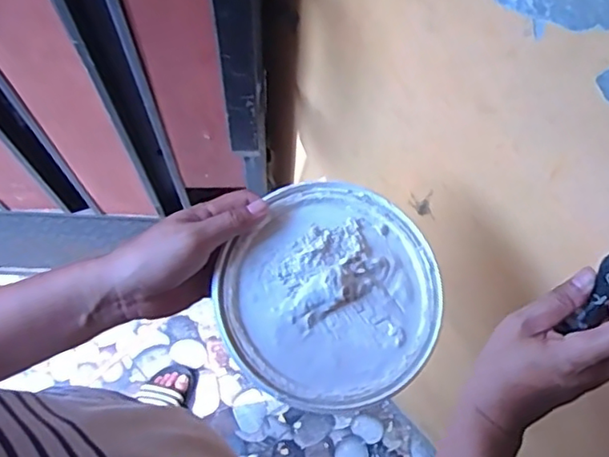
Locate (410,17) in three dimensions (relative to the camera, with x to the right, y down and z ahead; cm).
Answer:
(8.6, -17.0, 48.9)

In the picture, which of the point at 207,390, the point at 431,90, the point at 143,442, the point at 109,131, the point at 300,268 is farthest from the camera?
the point at 207,390

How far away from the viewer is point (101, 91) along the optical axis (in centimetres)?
76.6

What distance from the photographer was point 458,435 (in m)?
0.45

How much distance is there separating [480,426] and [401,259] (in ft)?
0.47

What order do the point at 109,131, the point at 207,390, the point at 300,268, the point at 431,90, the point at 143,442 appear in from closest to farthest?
the point at 143,442 → the point at 300,268 → the point at 431,90 → the point at 109,131 → the point at 207,390

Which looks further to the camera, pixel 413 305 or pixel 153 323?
pixel 153 323

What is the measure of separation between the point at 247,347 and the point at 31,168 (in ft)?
2.41

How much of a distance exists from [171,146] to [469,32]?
1.742 feet

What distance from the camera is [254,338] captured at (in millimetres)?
465

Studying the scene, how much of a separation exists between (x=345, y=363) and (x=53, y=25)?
1.538 feet

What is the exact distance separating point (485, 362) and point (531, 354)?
0.118ft

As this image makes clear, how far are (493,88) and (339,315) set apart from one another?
209 millimetres

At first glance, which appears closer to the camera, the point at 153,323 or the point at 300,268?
the point at 300,268

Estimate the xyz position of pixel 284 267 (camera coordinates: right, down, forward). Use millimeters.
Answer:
(-16, 31, 480)

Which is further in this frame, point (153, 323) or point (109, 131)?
point (153, 323)

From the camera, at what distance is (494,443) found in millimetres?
440

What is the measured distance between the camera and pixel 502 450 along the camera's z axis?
1.457 ft

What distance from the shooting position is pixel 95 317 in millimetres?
465

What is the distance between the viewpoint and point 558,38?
1.244 ft

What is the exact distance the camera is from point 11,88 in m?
0.79

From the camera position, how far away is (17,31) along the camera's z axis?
0.66 meters

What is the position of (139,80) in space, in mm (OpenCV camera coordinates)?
(-206, -184, 755)
